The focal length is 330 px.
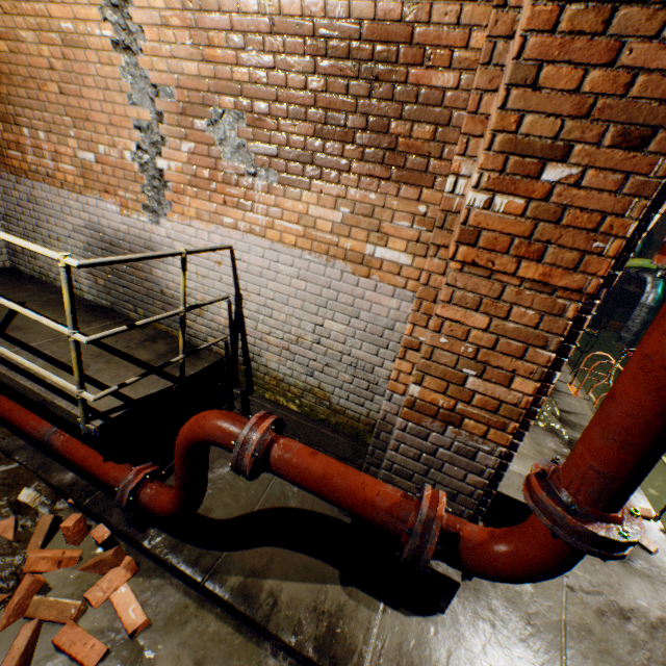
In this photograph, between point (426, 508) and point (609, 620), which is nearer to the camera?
point (426, 508)

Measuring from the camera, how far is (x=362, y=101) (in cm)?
220

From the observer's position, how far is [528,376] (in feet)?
6.08

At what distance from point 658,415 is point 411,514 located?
107cm

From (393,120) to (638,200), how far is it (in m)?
1.45

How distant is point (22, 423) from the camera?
9.74 feet

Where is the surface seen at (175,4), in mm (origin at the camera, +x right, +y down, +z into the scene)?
(-1088, -2267, 2299)

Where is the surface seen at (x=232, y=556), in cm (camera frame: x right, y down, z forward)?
(-79, 176, 263)

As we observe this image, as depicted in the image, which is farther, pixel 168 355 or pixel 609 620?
pixel 168 355

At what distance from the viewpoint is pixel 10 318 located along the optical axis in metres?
3.53

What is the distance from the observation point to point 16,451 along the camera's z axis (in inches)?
122

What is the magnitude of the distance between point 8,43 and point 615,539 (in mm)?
5745

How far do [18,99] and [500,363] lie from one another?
17.5 feet

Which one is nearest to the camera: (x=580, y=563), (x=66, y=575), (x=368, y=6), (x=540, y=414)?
(x=368, y=6)

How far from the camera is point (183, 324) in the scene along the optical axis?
289 cm

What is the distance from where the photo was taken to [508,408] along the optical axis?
1.95m

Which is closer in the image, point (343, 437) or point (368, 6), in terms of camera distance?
point (368, 6)

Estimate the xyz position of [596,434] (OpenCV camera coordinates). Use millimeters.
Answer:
(969, 373, 1223)

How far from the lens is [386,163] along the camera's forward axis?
2346mm

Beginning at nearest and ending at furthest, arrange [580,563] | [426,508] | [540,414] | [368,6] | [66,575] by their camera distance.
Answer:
[426,508] → [368,6] → [66,575] → [580,563] → [540,414]

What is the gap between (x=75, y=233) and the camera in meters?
3.98

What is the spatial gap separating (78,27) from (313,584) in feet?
16.0

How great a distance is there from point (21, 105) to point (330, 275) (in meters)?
3.91
